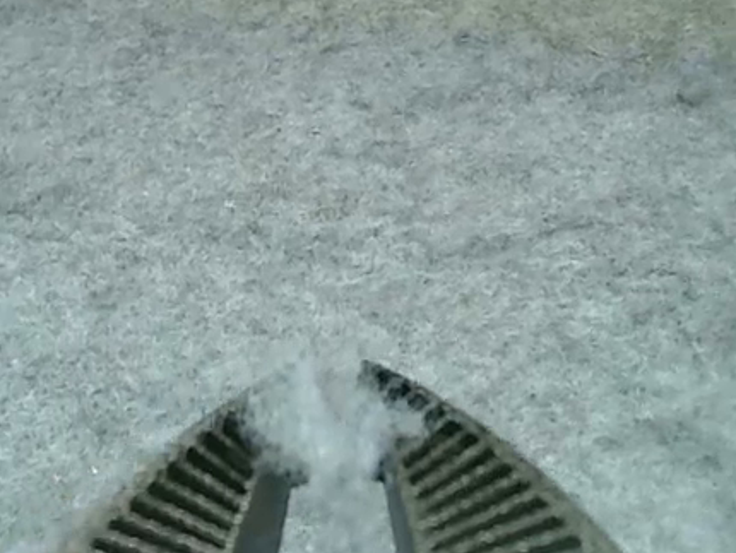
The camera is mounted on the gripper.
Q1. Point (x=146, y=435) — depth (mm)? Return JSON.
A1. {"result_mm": 196}

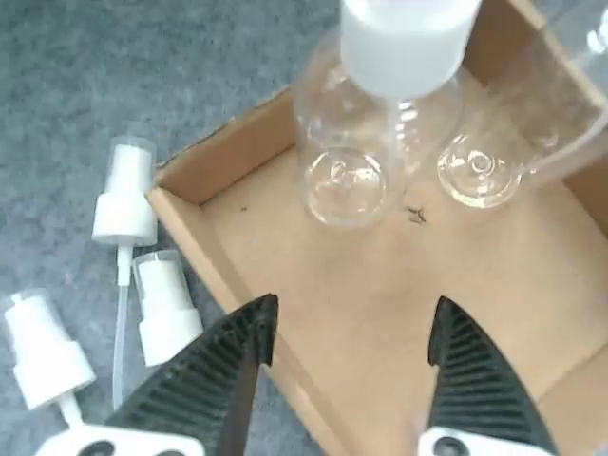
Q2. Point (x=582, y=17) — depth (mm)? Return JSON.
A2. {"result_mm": 102}

